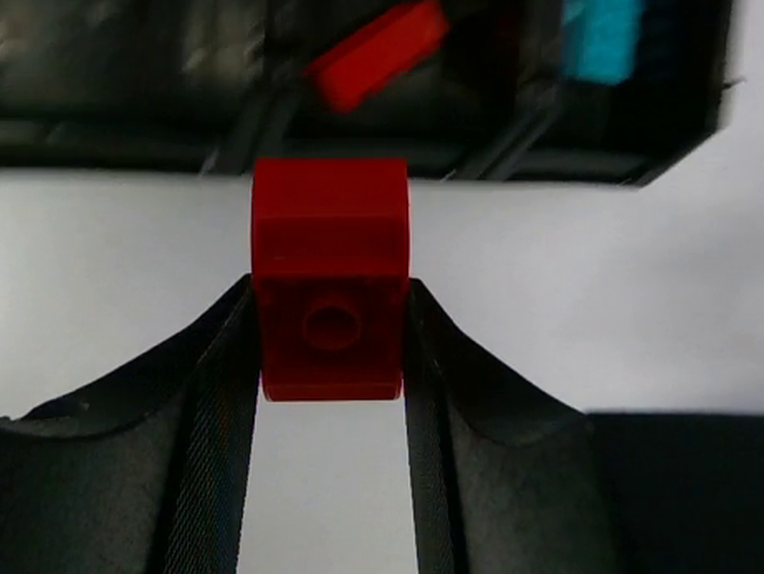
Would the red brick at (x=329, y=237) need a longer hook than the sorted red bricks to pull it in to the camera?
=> no
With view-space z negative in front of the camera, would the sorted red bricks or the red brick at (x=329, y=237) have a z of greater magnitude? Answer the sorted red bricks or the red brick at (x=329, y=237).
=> the sorted red bricks
